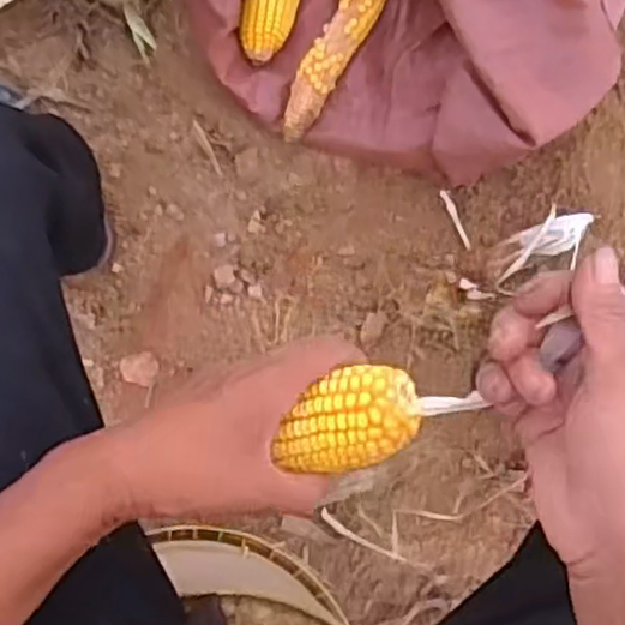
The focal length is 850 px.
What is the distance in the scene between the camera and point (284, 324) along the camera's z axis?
875mm

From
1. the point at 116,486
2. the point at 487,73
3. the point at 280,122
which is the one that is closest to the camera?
the point at 116,486

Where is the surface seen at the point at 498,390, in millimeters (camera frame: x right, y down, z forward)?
(74, 31, 340)

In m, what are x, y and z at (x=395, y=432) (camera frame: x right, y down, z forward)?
(0.039, 0.057, 0.404)

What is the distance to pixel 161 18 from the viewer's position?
871mm

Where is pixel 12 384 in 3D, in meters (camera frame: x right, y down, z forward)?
(-0.138, 0.033, 0.395)

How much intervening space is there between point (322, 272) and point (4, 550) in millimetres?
561

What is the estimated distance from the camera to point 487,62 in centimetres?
74.0

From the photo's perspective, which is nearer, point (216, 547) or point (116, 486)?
point (116, 486)

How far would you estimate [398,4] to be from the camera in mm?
851

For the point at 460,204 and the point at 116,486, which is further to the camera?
the point at 460,204

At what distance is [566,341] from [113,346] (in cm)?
59.2

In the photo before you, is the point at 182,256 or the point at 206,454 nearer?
the point at 206,454

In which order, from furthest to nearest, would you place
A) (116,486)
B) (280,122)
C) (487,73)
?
(280,122) > (487,73) > (116,486)

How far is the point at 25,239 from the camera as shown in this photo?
428 mm

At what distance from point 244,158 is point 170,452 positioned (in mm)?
527

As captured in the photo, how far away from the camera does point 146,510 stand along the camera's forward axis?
14.60 inches

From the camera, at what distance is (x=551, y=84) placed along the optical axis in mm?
734

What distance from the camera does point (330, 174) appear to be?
34.05 inches

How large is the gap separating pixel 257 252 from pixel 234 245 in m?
0.024

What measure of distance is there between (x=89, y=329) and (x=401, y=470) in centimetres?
34.6

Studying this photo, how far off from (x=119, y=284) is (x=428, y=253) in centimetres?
31.5

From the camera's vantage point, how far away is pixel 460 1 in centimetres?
73.8
